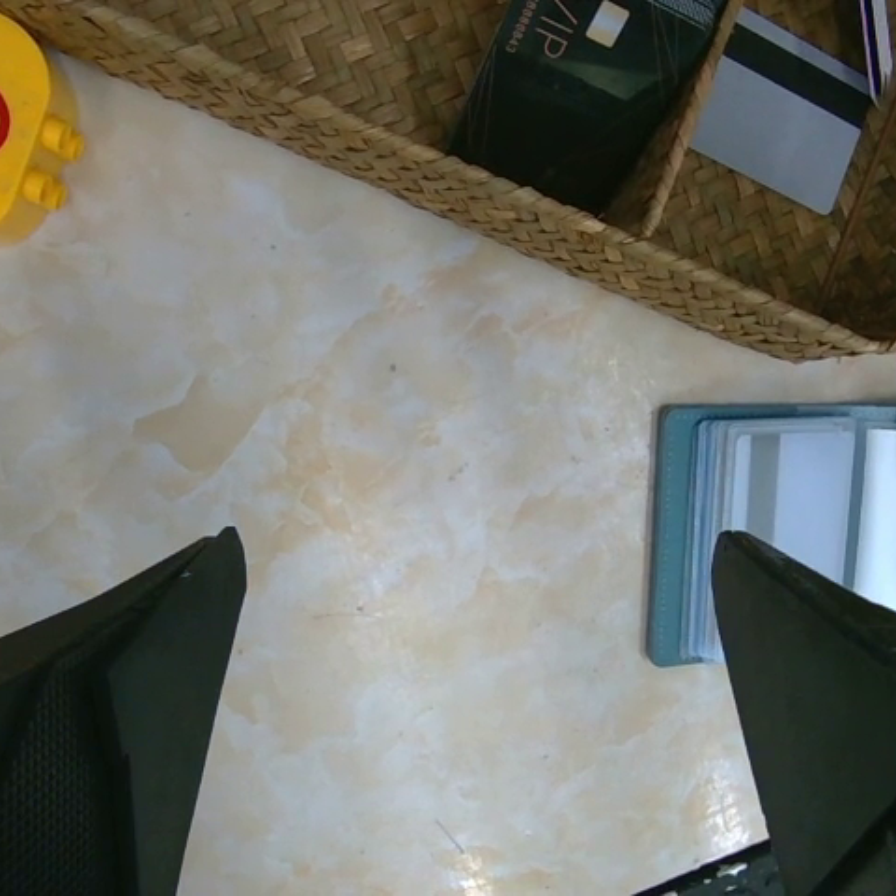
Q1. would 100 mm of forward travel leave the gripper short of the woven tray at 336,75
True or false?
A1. True

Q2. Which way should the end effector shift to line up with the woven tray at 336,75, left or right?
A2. The answer is left.

